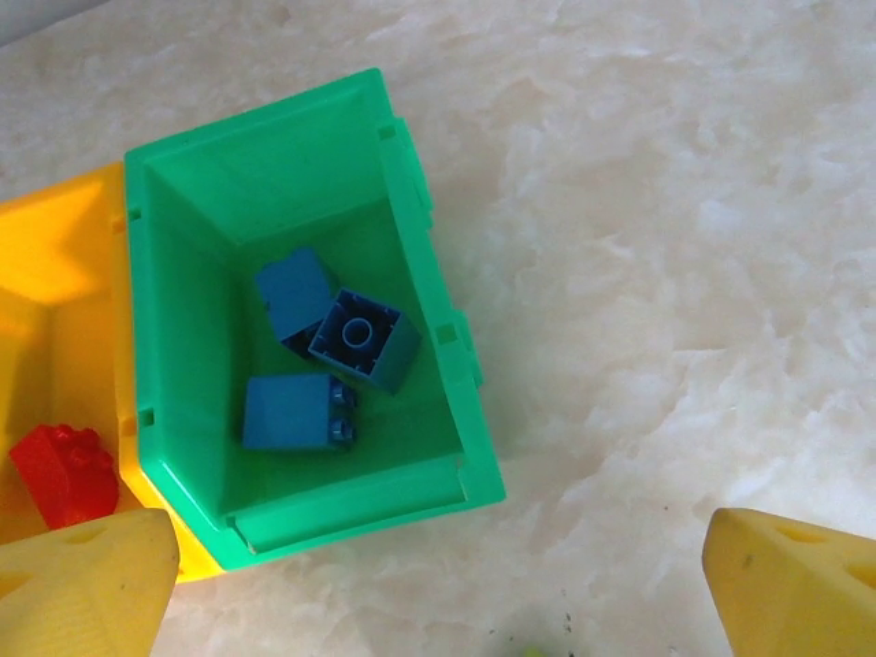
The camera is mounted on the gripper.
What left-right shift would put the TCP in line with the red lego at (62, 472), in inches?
left: 6.9 inches
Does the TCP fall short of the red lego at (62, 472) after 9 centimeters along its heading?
yes
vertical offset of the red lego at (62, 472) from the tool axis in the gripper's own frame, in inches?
down: 3.7 inches
